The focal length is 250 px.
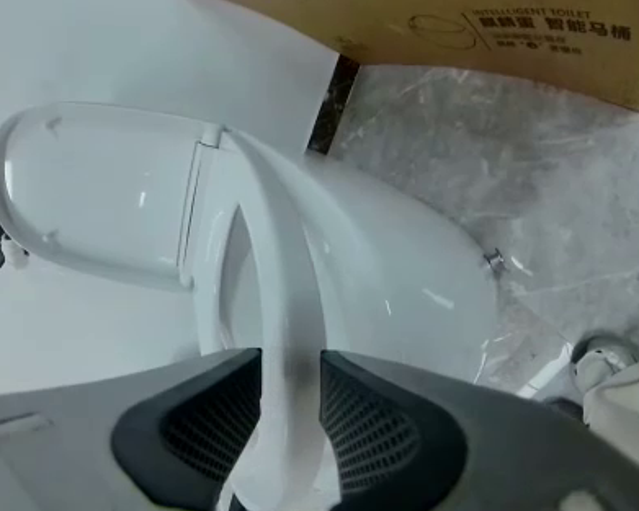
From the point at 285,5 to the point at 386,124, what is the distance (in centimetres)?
41.5

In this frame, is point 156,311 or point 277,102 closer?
point 277,102

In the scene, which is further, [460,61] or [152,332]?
[152,332]

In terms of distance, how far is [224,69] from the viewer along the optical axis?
1.796 feet

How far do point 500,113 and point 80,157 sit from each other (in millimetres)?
879

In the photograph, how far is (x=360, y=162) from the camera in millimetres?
729

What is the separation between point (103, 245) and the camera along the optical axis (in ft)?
1.44

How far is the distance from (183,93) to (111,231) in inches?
16.37

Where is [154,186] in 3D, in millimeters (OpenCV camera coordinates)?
(-335, -136, 427)

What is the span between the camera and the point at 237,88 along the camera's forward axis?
59.6cm

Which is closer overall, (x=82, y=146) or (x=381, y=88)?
(x=82, y=146)

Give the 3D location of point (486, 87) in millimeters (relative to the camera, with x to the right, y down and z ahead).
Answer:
(379, -360, 427)

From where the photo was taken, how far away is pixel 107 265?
445 mm

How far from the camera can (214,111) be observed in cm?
60.2

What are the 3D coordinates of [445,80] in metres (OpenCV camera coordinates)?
(0.323, -0.423, 0.500)

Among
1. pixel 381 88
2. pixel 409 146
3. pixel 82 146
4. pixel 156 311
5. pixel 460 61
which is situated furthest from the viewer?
pixel 156 311

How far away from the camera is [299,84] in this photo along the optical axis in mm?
670

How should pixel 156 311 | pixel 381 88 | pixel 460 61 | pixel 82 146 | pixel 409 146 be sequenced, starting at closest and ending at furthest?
1. pixel 82 146
2. pixel 460 61
3. pixel 409 146
4. pixel 381 88
5. pixel 156 311

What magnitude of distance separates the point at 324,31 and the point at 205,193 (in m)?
0.55

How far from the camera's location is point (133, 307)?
28.75 inches

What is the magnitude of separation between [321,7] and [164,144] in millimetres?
454

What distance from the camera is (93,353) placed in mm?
741

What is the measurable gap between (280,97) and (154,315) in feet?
2.86
